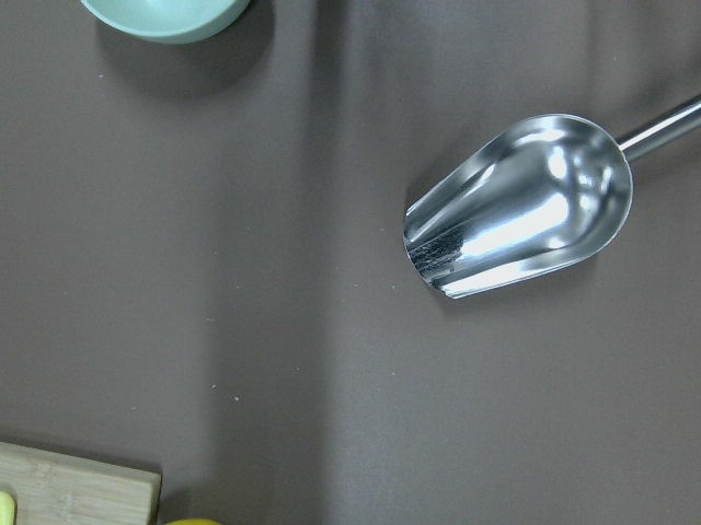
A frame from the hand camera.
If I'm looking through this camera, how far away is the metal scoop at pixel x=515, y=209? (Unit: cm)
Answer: 33.6 cm
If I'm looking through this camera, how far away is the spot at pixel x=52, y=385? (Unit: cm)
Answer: 38.2 cm
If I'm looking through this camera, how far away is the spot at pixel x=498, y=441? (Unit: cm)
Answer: 36.1 cm
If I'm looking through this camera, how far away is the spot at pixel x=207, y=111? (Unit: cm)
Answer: 37.0 cm
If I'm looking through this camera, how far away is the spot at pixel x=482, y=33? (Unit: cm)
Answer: 35.6 cm
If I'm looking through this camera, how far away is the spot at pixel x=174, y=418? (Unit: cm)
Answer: 37.6 cm
